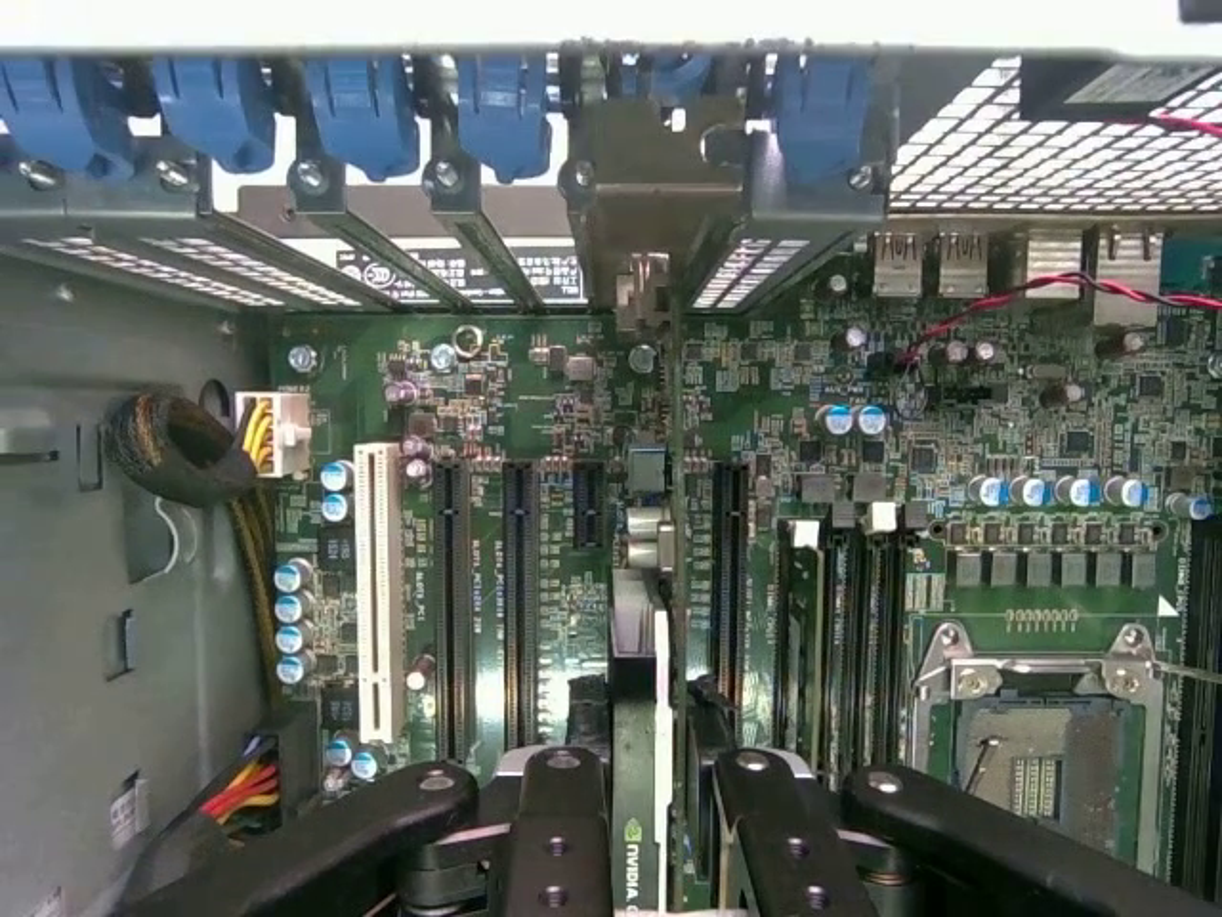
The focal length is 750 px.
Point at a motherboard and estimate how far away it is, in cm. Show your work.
Pixel: (927, 562)
Edges: (276, 494), (1190, 584)
Size in the image = √((1190 − 276)² + (584 − 494)²) = 918 px
Real size ≈ 27.6 cm
Depth = focal length × real size / size in the image = 750 × 27.6 / 918 = 22.5 cm
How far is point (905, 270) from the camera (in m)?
0.203
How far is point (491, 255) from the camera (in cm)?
14.5
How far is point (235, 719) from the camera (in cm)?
21.5
